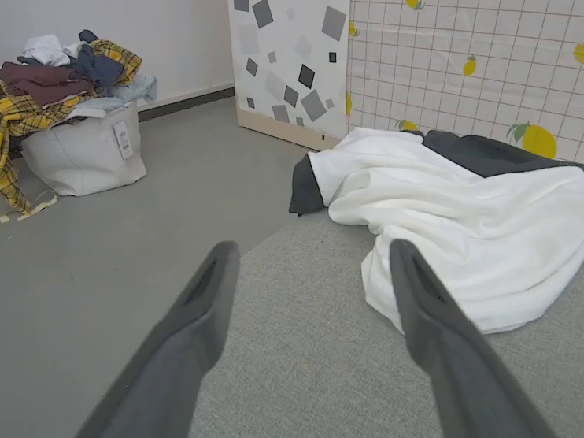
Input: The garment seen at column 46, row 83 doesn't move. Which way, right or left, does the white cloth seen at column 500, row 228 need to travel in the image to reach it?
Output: Left.
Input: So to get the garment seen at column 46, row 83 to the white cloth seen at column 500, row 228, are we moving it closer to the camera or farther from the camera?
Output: Closer.
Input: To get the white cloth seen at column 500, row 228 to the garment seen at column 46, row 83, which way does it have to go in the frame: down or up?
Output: Up.
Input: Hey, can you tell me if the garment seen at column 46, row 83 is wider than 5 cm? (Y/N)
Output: Y.
